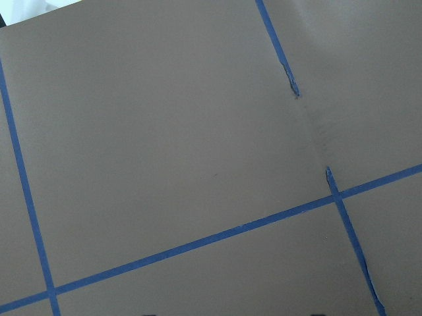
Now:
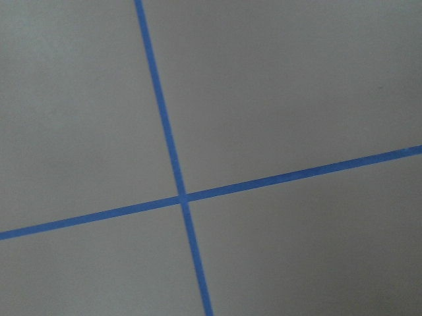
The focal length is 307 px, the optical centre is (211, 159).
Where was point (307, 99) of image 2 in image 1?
[154, 190]
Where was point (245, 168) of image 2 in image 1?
[105, 258]
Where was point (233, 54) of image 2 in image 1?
[90, 157]
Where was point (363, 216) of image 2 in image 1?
[210, 292]
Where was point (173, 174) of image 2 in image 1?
[41, 270]
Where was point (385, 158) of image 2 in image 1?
[223, 237]
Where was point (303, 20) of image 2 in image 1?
[147, 123]
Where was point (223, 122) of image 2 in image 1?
[84, 217]
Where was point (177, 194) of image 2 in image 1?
[45, 289]
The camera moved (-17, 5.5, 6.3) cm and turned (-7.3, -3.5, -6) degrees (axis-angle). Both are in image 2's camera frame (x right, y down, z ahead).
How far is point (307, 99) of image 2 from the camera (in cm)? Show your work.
In image 1: (154, 190)
Lens distortion: small
With the camera's turn undone = (154, 190) rotated by (7.3, 3.5, 6) degrees = (173, 146)
Disparity in x = 173 - 307 = -134 px
Pixels from centre = 173 - 211 = -38 px
Depth = (focal length × move right - pixels from centre × move ahead) / disparity = (307 × (-17) - (-38) × 6.3) / (-134) = (-5219 - (-239.4)) / (-134) = -4979.6 / (-134) = 37.2 cm
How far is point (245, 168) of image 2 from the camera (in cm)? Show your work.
In image 1: (105, 258)
Lens distortion: small
With the camera's turn undone = (105, 258) rotated by (7.3, 3.5, 6) degrees = (121, 205)
Disparity in x = 121 - 245 = -124 px
Pixels from centre = 121 - 211 = -90 px
Depth = (focal length × move right - pixels from centre × move ahead) / disparity = (307 × (-17) - (-90) × 6.3) / (-124) = (-5219 - (-567)) / (-124) = -4652 / (-124) = 37.5 cm
